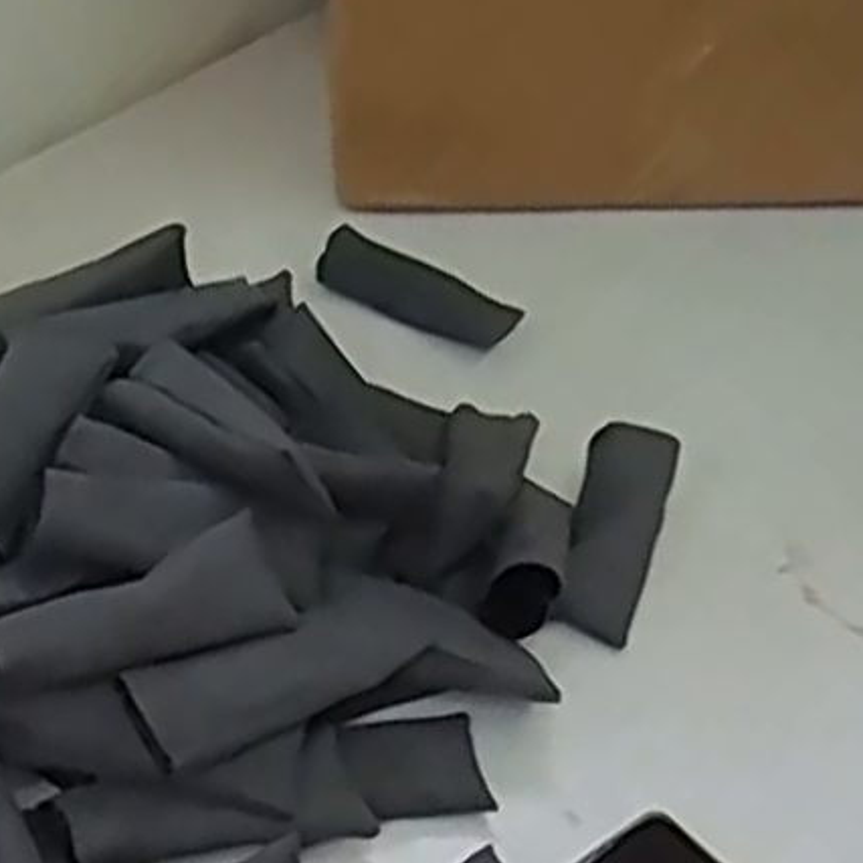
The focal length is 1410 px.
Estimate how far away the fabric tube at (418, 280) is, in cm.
71.1
